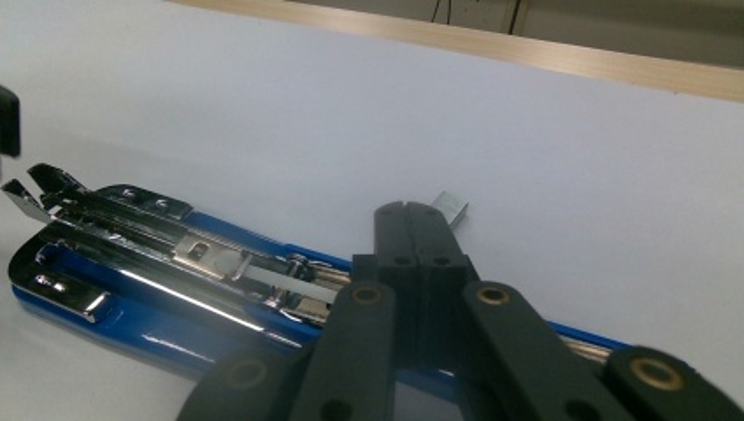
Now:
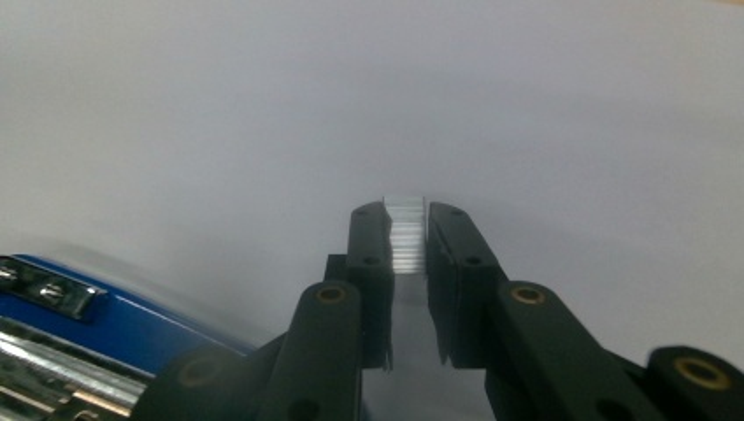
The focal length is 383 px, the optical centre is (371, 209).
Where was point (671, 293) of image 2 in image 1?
[607, 242]
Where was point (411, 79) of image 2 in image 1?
[415, 115]
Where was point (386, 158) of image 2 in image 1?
[397, 158]
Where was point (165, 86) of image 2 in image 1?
[234, 111]
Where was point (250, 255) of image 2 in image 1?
[293, 209]
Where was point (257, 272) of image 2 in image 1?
[298, 219]
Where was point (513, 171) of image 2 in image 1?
[489, 168]
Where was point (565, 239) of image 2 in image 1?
[529, 208]
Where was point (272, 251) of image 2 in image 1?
[311, 208]
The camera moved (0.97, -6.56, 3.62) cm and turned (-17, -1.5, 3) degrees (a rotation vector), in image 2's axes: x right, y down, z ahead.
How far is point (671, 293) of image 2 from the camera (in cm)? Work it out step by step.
In image 1: (607, 242)
Lens distortion: small
Corrected for the turn = (607, 242) rotated by (17, 1.5, -3) degrees = (625, 113)
Parallax in y = 113 − 293 = -180 px
Pixels from centre = 113 − 209 = -96 px
Depth = (focal length × move down − pixels from centre × move ahead) ÷ parallax = (383 × (-6.56) − (-96) × 3.62) ÷ (-180) = (-2512.48 − (-347.52)) ÷ (-180) = -2164.96 ÷ (-180) = 12.0 cm
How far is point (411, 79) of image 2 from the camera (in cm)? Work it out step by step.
In image 1: (415, 115)
Lens distortion: small
Corrected for the turn = (415, 115) rotated by (17, 1.5, -3) degrees = (423, -23)
Parallax in y = -23 − 79 = -102 px
Pixels from centre = -23 − 209 = -232 px
Depth = (focal length × move down − pixels from centre × move ahead) ÷ parallax = (383 × (-6.56) − (-232) × 3.62) ÷ (-102) = (-2512.48 − (-839.84)) ÷ (-102) = -1672.64 ÷ (-102) = 16.4 cm
